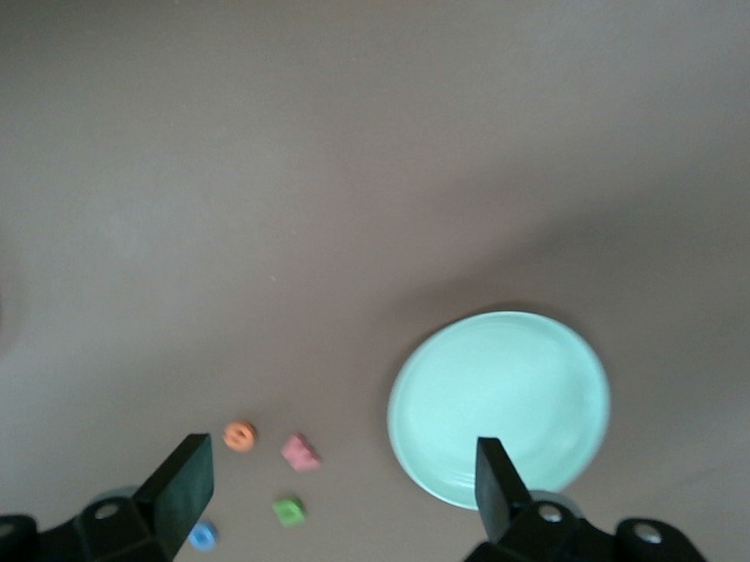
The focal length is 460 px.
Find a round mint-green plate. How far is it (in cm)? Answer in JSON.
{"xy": [513, 377], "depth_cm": 42.4}
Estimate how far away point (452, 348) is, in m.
0.41
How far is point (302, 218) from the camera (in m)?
0.39
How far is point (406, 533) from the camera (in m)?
0.47
